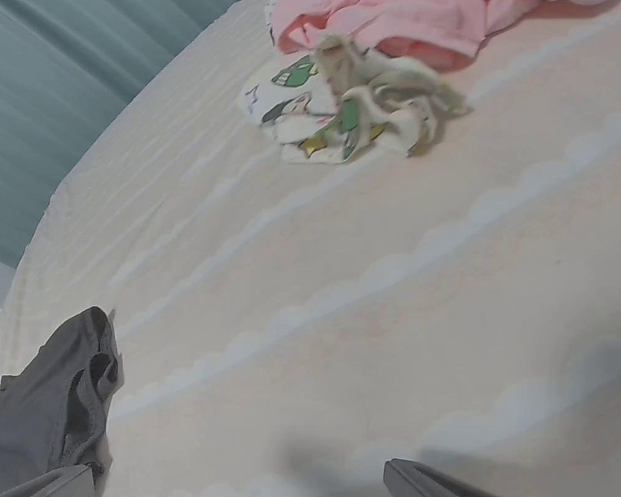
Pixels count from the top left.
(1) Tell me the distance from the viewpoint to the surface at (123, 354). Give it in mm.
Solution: 222 mm.
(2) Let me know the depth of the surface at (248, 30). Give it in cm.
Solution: 57.1 cm.
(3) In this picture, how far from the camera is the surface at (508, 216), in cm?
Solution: 13.6 cm.
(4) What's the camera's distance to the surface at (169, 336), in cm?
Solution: 20.5 cm.
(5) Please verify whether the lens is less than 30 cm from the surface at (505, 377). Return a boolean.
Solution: True
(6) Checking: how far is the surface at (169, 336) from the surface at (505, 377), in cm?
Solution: 19.9 cm.
